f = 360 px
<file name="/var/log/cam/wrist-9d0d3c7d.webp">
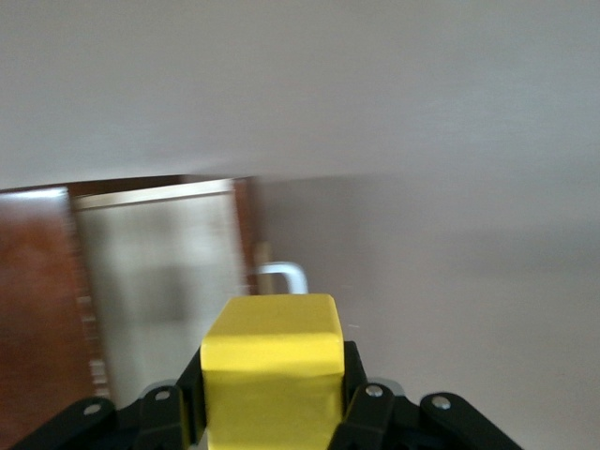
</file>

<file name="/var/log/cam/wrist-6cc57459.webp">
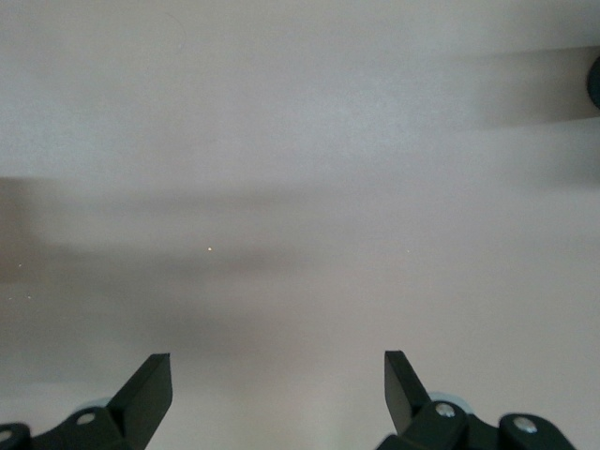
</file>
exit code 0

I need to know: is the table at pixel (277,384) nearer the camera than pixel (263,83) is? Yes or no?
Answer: No
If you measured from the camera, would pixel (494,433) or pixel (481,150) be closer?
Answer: Pixel (494,433)
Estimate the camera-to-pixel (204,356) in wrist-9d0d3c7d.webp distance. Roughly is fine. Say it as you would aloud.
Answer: Five inches
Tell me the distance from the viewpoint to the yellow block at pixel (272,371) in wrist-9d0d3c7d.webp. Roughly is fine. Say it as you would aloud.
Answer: Five inches
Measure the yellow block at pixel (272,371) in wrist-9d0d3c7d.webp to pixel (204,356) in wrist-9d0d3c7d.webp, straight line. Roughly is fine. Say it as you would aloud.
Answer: One inch
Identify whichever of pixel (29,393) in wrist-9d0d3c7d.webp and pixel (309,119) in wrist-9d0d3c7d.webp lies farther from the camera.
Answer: Pixel (309,119) in wrist-9d0d3c7d.webp
